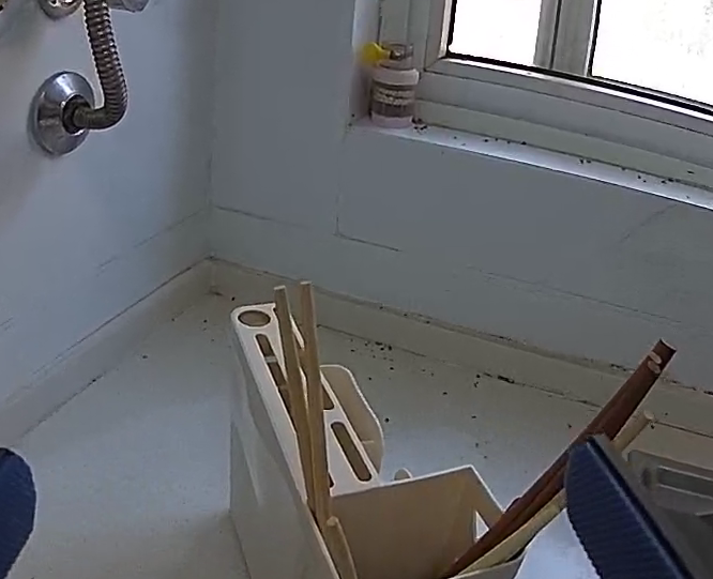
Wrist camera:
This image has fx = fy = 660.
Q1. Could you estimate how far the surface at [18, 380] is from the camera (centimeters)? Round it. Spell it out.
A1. forty-nine centimetres

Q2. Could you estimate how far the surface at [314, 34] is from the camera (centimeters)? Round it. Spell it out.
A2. fifty-nine centimetres

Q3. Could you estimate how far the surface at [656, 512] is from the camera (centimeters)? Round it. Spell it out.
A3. nine centimetres

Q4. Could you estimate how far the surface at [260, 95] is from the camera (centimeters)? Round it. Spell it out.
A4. sixty-three centimetres

